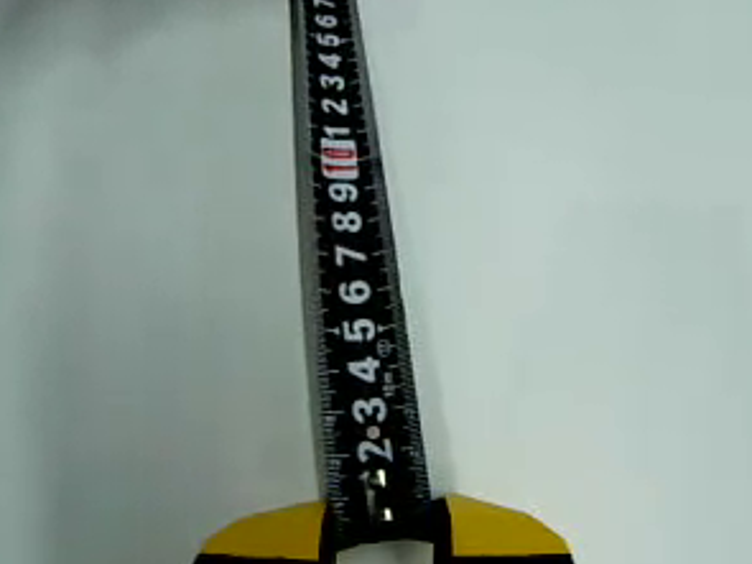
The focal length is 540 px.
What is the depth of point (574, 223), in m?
0.148
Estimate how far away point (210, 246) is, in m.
0.154
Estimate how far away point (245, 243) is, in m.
0.153
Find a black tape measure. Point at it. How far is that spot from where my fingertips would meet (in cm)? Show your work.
Where the fingertips would meet: at (401, 479), depth ≈ 12.5 cm
Black tape measure: at (376, 483), depth ≈ 10.8 cm
Forward = object depth - fingertip depth = 10.8 - 12.5 = -1.7 cm
Right of the fingertips ≈ -0.6 cm
Down from the fingertips ≈ -0.8 cm
Straight-line distance = √(forward² + right² + down²) = √((-1.7)² + (-0.6)² + (-0.8)²) = 2.0 cm
